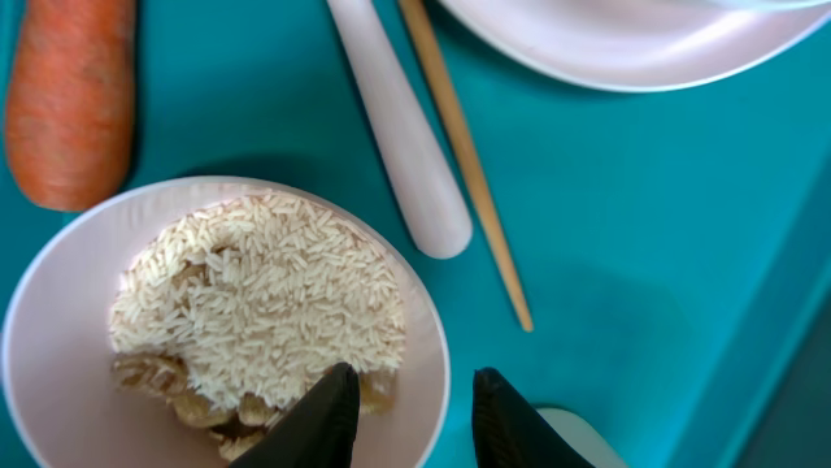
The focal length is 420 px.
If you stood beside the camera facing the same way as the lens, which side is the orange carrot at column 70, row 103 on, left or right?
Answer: Left
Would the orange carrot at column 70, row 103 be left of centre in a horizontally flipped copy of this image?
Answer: No
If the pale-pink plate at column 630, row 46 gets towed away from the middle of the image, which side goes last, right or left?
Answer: Left
